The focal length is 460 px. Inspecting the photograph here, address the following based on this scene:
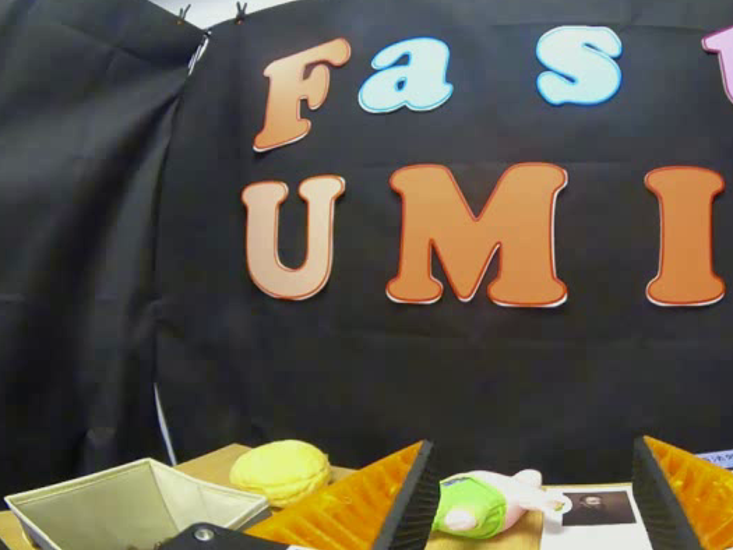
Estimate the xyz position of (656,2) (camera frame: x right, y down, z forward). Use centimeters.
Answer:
(64.5, -79.8, 77.1)

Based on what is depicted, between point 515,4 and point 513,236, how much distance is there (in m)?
0.706

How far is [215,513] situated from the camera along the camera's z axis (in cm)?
40.1

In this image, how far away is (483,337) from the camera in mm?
846

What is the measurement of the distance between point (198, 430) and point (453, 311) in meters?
0.794

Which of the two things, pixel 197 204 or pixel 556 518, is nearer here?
pixel 556 518

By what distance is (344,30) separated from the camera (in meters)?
1.129

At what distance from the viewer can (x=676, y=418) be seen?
2.195 ft

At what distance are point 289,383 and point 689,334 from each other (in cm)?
85.0

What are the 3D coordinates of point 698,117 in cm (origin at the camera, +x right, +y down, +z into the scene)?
(66.0, -38.5, 70.9)

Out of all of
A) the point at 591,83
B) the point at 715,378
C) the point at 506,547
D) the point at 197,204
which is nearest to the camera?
the point at 506,547

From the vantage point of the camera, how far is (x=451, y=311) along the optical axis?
2.882 feet

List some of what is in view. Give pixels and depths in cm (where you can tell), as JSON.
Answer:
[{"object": "white booklet", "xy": [599, 538], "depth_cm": 42.6}, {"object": "open pale fabric box", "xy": [129, 517]}]

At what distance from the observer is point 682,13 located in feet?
2.430

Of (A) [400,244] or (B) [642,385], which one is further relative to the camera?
(A) [400,244]

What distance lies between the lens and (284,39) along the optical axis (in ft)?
4.009

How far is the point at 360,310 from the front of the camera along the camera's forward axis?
96.2cm

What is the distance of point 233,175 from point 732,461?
1.287 meters
